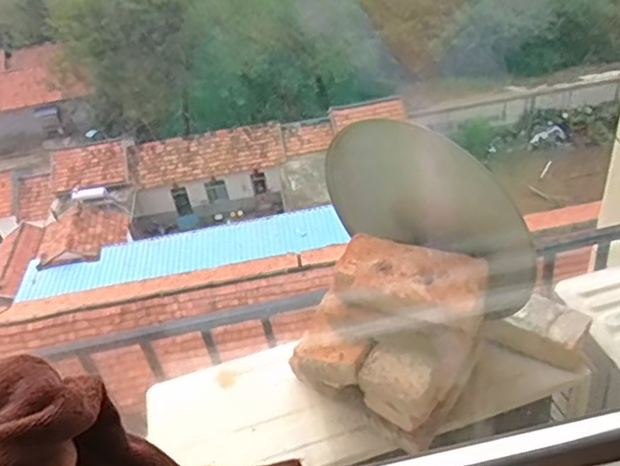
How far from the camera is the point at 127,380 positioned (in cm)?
138.8

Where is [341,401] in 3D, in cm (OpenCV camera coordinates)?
(5.7, 30.1, 110.9)

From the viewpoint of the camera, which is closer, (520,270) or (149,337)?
(520,270)

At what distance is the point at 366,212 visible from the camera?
1.154m

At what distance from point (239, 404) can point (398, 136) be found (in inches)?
23.90

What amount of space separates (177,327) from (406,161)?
2.193 feet

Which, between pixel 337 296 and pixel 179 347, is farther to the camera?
pixel 179 347

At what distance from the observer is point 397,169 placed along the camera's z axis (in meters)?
1.036

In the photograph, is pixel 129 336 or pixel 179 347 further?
pixel 179 347

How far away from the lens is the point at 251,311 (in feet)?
4.651

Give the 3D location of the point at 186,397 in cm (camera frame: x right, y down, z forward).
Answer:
(-24.1, 32.2, 122.3)

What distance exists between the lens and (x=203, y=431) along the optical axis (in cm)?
116.9

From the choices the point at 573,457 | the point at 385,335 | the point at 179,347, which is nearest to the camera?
the point at 573,457

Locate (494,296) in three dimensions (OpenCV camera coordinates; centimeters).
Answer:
(33.7, 11.6, 111.5)

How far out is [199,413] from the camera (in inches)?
47.66

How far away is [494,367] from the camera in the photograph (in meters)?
1.163

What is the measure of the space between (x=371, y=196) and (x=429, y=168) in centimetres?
16.9

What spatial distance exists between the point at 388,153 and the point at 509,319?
1.335 ft

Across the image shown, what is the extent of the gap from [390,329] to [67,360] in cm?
75.4

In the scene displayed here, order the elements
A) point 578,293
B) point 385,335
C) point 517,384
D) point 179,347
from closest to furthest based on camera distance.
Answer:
point 385,335, point 517,384, point 578,293, point 179,347

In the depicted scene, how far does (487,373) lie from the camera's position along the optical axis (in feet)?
3.824

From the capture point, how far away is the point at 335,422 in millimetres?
1089

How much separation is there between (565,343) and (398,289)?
389 mm
